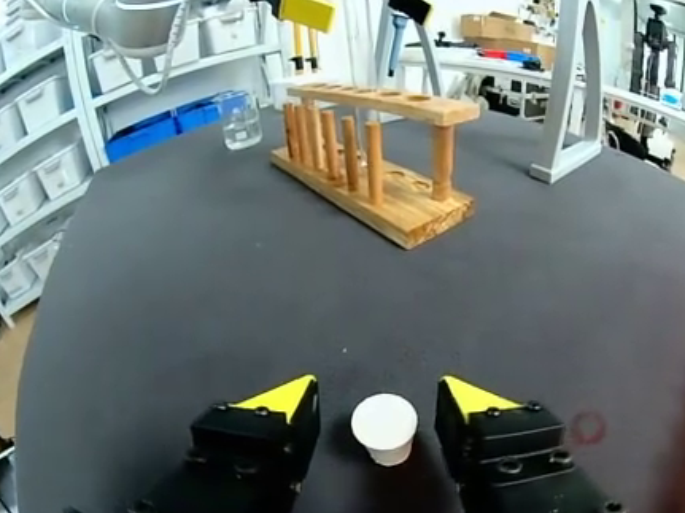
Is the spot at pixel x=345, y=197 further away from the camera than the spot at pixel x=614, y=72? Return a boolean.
false
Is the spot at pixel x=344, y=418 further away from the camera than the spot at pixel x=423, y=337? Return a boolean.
false
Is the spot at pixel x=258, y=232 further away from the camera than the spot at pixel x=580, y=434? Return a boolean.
true
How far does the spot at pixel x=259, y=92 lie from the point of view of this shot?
roughly 219.0 centimeters
